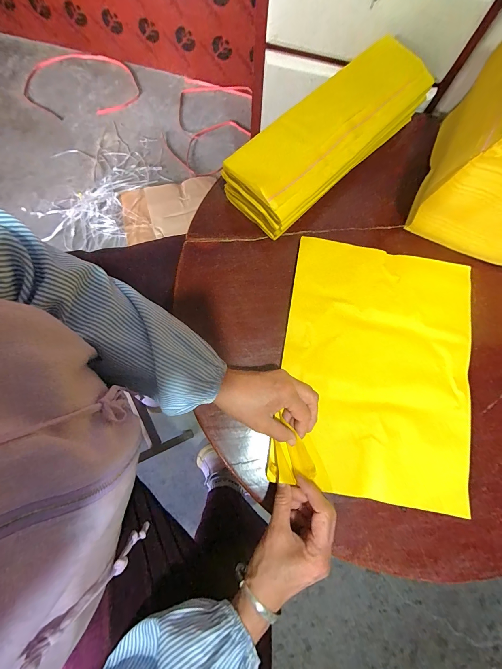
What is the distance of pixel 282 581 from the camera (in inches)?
11.51

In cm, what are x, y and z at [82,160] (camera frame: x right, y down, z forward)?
(-63.4, -65.7, 105.8)

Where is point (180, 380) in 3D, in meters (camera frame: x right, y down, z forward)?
(-0.079, 0.052, 0.315)

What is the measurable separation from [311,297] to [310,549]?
1.021 feet

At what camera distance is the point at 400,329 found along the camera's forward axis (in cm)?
41.8

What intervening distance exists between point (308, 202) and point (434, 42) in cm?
37.1

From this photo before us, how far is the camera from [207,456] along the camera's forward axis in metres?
0.759

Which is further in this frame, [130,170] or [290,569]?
[130,170]

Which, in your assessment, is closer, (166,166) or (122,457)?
(122,457)

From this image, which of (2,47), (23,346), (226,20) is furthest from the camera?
(2,47)

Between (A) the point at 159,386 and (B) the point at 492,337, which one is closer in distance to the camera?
(A) the point at 159,386

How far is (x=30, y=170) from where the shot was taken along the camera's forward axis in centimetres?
105.6

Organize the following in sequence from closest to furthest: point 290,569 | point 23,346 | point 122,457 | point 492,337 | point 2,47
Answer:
point 23,346, point 122,457, point 290,569, point 492,337, point 2,47

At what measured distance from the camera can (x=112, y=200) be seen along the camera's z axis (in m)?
0.992

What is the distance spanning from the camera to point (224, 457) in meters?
0.382

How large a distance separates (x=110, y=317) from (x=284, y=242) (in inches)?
11.27

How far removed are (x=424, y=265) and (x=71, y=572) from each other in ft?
1.763

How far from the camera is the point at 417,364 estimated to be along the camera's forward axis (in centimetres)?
41.0

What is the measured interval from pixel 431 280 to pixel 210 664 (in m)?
0.525

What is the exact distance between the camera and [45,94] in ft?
3.730

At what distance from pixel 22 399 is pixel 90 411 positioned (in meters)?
0.049

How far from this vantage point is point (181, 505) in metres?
0.838

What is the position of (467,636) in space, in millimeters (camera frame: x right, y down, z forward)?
(607, 845, 785)
